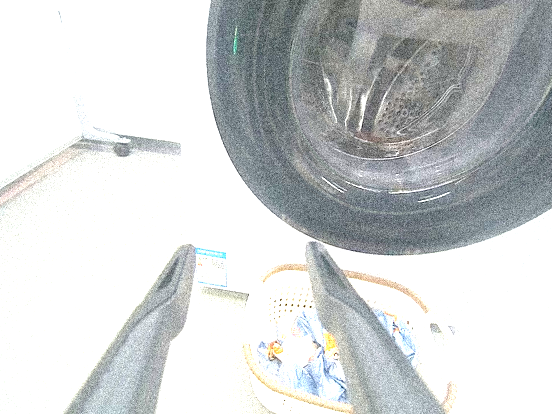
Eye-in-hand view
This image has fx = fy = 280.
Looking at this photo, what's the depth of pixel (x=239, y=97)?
0.310 metres
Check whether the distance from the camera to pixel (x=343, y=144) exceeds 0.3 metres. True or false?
true
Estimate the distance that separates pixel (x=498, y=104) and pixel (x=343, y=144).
0.176 metres
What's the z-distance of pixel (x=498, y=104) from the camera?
0.343 metres
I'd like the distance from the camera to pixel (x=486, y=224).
0.371 metres
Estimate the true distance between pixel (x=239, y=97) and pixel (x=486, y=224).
0.338 metres
